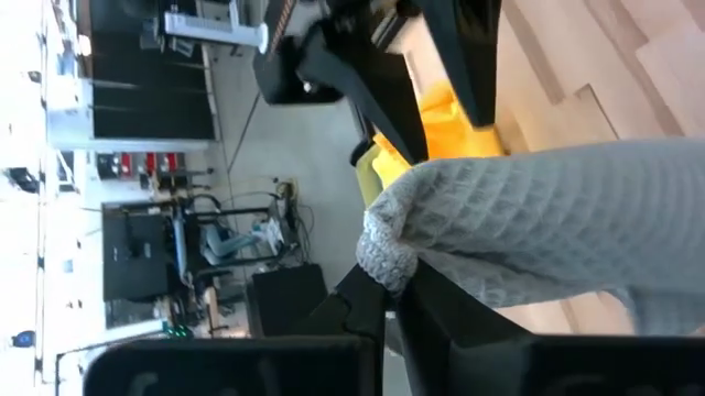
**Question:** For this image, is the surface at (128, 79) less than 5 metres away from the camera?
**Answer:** Yes.

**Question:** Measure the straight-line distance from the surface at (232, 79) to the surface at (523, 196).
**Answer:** 4.86 metres.

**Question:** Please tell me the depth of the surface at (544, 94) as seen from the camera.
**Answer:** 0.41 metres.

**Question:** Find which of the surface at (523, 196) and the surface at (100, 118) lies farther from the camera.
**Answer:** The surface at (100, 118).

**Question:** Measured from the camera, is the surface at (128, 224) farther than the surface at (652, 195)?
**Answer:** Yes.

